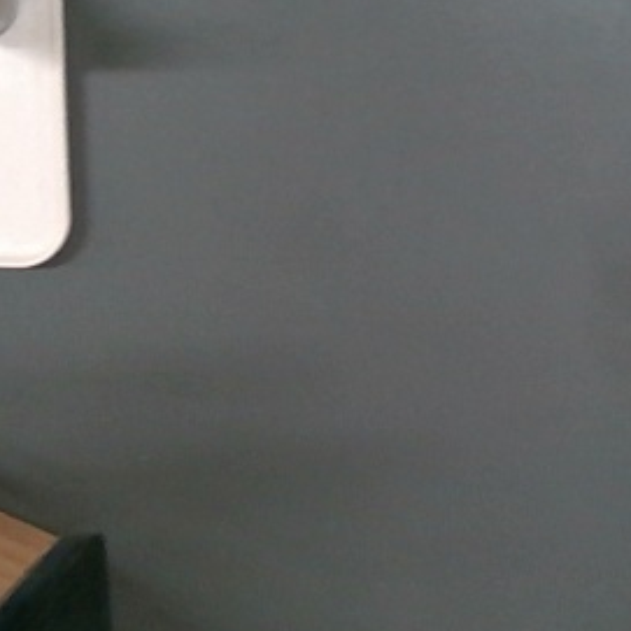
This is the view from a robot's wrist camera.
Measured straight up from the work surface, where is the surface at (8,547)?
around 1.3in
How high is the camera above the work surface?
around 23.3in
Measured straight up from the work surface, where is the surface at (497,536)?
around 0.0in
